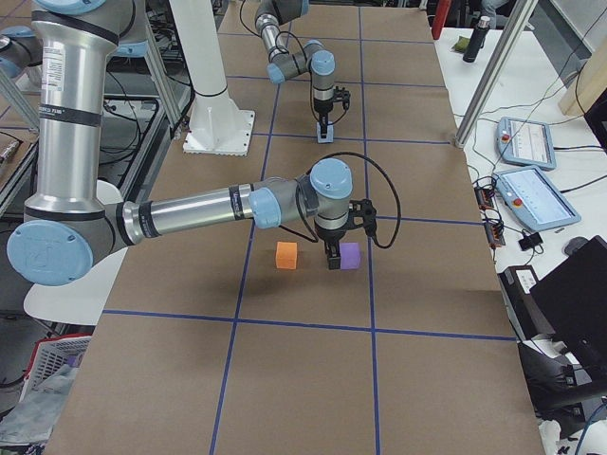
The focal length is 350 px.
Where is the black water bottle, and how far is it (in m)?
(474, 45), 1.928 m
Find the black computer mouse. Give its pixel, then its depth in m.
(573, 244), 1.257 m
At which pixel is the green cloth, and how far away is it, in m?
(463, 42), 2.029 m
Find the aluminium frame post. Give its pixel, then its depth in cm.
(520, 17), 101.9 cm
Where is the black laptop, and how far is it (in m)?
(573, 299), 0.867 m
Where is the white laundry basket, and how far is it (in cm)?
(48, 354), 161.9 cm
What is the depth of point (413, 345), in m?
0.979
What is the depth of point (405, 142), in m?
1.449
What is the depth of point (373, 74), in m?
1.728
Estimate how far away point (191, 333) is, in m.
0.996
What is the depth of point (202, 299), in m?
1.054
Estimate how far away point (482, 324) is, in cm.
101.0
